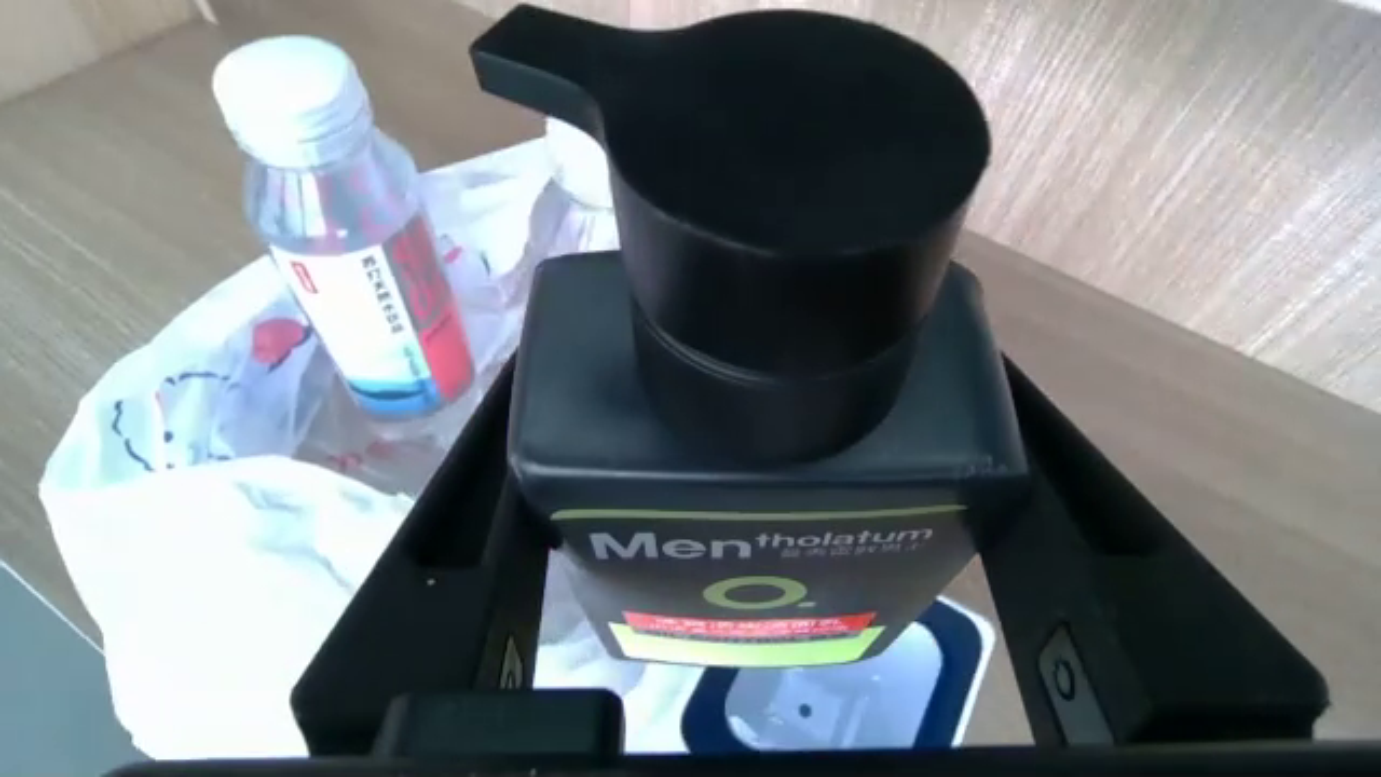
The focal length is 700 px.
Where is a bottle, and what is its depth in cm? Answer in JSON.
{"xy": [333, 195], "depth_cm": 19.3}
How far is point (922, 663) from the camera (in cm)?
23.8
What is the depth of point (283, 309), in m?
0.28
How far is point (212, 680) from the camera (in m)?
0.22
